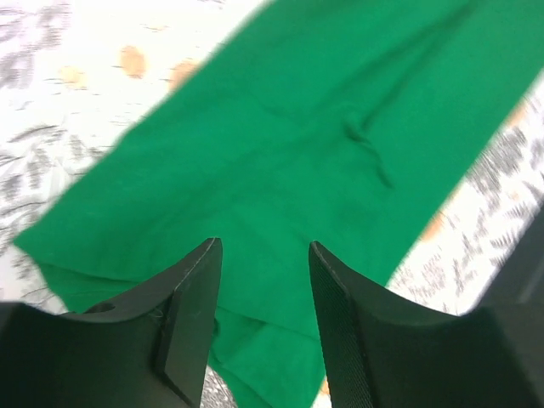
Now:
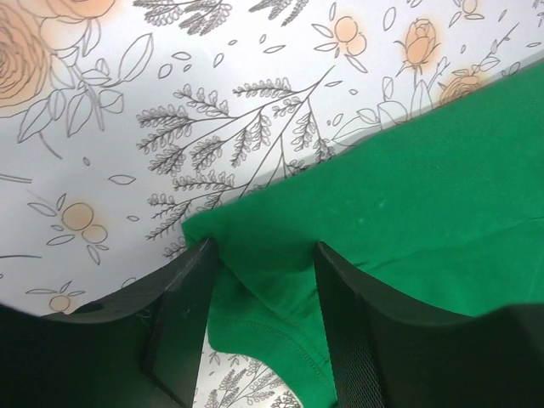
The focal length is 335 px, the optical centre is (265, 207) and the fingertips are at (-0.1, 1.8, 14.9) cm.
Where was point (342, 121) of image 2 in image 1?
[100, 132]
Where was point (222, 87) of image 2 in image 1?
out of view
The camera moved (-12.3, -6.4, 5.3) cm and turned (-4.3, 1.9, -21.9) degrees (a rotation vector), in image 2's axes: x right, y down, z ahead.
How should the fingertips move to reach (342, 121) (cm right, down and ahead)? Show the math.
Same point in image 1: (100, 132)
Lens distortion: small
With the camera's turn undone = (100, 132) rotated by (4.3, -1.9, 21.9) degrees = (128, 43)
Shift in x = 128 - 342 = -214 px
Pixels from centre = 128 - 265 = -137 px
Depth = (focal length × move right - pixels from centre × move ahead) / shift = (335 × (-12.3) - (-137) × 5.3) / (-214) = (-4120.5 - (-726.1)) / (-214) = -3394.4 / (-214) = 15.9 cm
Right of the camera = (x - centre x) × depth / focal length = (342 - 265) × 15.9 / 335 = 3.7 cm
Down from the camera = (y - centre y) × depth / focal length = (121 - 207) × 15.9 / 335 = -4.1 cm
From the fingertips = (right, down, depth) - fingertips = (3.7, -4.1, 15.9) - (-0.1, 1.8, 14.9) = (3.8, -5.9, 1.0) cm
Would the fingertips close on that exact spot? no
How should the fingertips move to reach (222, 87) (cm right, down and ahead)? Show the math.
Same point in image 1: out of view, so can't triangulate
Estimated depth ≈ 13.7 cm
Right of the camera = (x - centre x) × depth / focal length = (222 - 265) × 13.7 / 335 = -1.8 cm
Down from the camera = (y - centre y) × depth / focal length = (87 - 207) × 13.7 / 335 = -4.9 cm
From the fingertips = (right, down, depth) - fingertips = (-1.8, -4.9, 13.7) - (-0.1, 1.8, 14.9) = (-1.7, -6.7, -1.2) cm
Would the fingertips close on that exact spot? no
